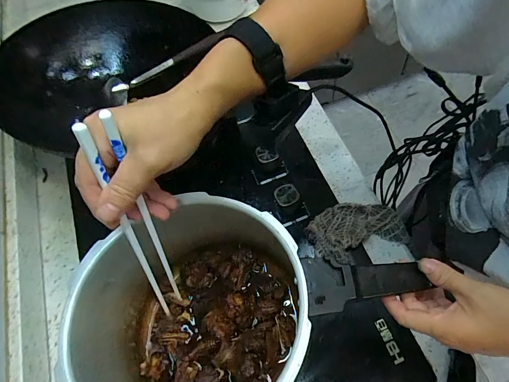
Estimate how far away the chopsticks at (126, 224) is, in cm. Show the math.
Edges: (74, 123), (170, 316)
Physical size ≈ 19.9 cm
Size in the image = √((170 − 74)² + (316 − 123)²) = 216 px
Focal length ≈ 320 px
Depth = focal length × physical size / size in the image = 320 × 19.9 / 216 = 29.5 cm
